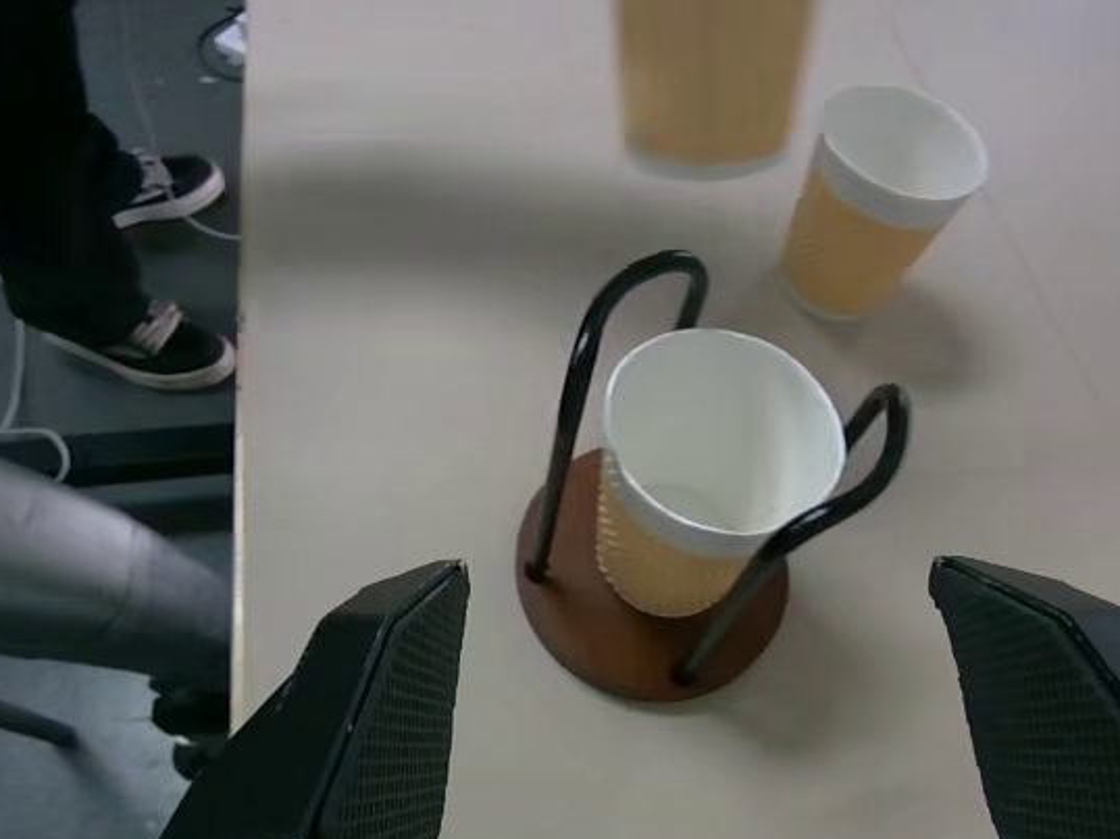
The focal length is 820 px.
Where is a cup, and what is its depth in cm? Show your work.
Position in the image: (900, 161)
Edges: (853, 318), (919, 94)
Size in the image = √((919 − 853)² + (318 − 94)²) = 234 px
Real size ≈ 9.8 cm
Depth = focal length × real size ÷ size in the image = 820 × 9.8 ÷ 234 = 34.3 cm
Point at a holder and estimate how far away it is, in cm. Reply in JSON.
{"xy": [631, 654], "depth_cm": 29.0}
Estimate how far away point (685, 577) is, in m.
0.26
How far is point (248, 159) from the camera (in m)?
0.38
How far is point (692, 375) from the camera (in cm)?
26.1
